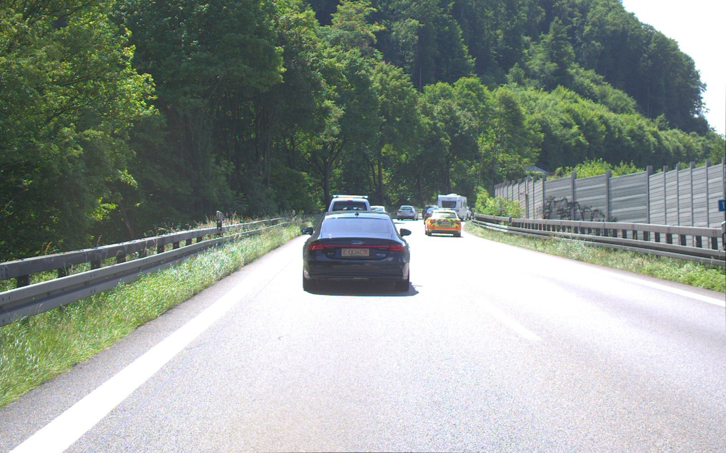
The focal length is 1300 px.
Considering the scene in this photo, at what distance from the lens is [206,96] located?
7307 centimetres

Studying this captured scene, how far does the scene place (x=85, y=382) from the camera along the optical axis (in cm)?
1112

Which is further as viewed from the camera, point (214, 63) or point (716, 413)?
point (214, 63)

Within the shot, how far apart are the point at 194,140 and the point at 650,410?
2478 inches

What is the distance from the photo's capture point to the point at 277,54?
2822 inches

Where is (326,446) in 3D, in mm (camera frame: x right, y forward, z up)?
(-215, 8247, -1423)

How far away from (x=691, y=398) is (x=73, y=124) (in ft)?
65.8

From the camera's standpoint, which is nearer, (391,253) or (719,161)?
(391,253)

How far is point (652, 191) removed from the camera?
54.5m

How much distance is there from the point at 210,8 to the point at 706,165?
102ft

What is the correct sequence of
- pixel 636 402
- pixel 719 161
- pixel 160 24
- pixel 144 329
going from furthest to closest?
pixel 160 24, pixel 719 161, pixel 144 329, pixel 636 402

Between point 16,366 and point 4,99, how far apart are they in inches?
581

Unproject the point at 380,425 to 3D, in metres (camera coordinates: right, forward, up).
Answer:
(0.14, 9.05, -1.42)

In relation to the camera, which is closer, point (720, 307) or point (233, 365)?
point (233, 365)

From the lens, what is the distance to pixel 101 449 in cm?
810

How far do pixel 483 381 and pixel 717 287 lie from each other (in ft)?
48.4

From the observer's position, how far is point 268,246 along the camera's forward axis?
3562cm

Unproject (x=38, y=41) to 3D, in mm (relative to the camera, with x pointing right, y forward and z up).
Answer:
(-6938, 27849, 3858)

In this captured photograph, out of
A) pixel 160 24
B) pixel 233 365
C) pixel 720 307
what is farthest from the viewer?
pixel 160 24

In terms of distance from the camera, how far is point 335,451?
814 centimetres

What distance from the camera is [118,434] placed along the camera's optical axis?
8.57 m

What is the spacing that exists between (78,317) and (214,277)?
8.79 m

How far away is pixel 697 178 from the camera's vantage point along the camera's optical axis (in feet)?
156
